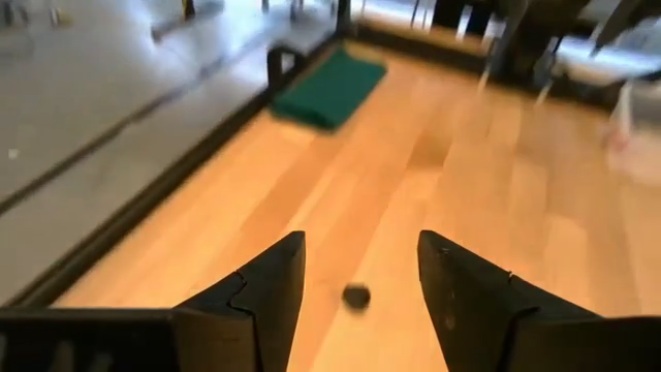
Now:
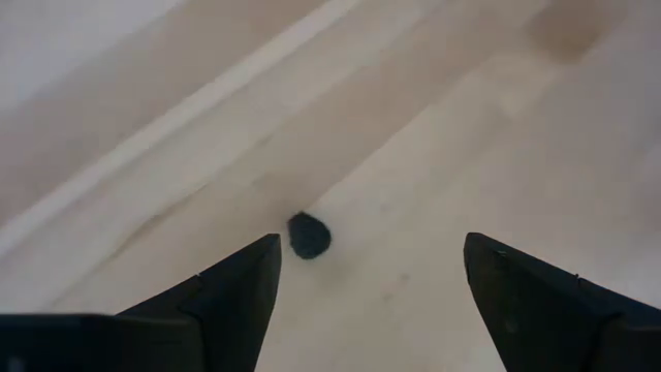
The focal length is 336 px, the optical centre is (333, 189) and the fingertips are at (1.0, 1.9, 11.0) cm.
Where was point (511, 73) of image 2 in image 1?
[416, 179]
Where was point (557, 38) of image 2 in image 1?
[428, 157]
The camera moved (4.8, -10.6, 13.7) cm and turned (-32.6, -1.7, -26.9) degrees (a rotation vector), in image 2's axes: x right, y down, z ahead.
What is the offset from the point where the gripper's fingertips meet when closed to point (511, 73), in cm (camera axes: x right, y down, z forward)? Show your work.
Match in image 1: (416, 179)
Lens distortion: small
Without the rotation = (416, 179) rotated by (32.6, 1.7, 26.9) degrees = (486, 21)
Parallax in y = 21 - 73 = -52 px
Pixels from centre = 21 - 189 = -168 px
Depth = (focal length · move down - pixels from centre · move ahead) / parallax = (336 · (-10.6) - (-168) · 13.7) / (-52) = (-3561.6 - (-2301.6)) / (-52) = -1260 / (-52) = 24.2 cm
Right of the camera ≈ 13.0 cm
Down from the camera ≈ -8.4 cm
Offset = (right, down, depth) - fingertips = (13.0, -8.4, 24.2) - (1.0, 1.9, 11.0) = (12.0, -10.3, 13.2) cm
Would the fingertips close on that exact spot? no
